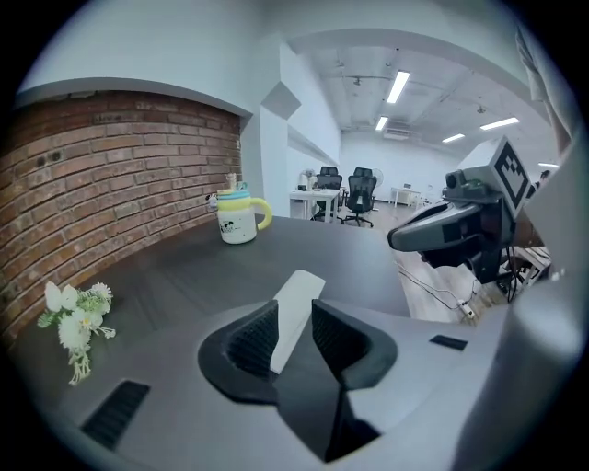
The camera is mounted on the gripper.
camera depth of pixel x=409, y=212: 4.11 meters
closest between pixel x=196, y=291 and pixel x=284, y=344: pixel x=284, y=344
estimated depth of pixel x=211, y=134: 0.66 meters
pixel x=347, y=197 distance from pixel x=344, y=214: 0.59 meters
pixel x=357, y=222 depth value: 2.73 meters
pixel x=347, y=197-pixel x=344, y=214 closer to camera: pixel x=347, y=197
